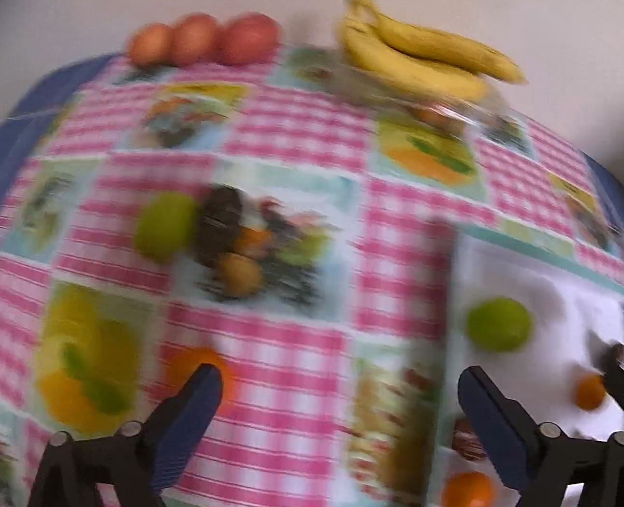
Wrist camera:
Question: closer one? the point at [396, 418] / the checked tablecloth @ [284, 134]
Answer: Depth-wise, of the point at [396, 418] and the checked tablecloth @ [284, 134], the nearer is the point at [396, 418].

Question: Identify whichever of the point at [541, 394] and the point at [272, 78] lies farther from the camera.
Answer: In terms of distance to the camera, between the point at [541, 394] and the point at [272, 78] the larger belongs to the point at [272, 78].

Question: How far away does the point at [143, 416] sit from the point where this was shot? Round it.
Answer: The camera is separated from the point at [143, 416] by 14 cm.

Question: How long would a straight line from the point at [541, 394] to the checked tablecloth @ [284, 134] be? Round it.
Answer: Measured in 3D, the distance from the point at [541, 394] to the checked tablecloth @ [284, 134] is 31 cm.

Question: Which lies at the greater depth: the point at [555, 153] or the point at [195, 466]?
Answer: Between the point at [555, 153] and the point at [195, 466], the greater distance from the camera belongs to the point at [555, 153].

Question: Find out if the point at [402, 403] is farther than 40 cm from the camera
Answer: no

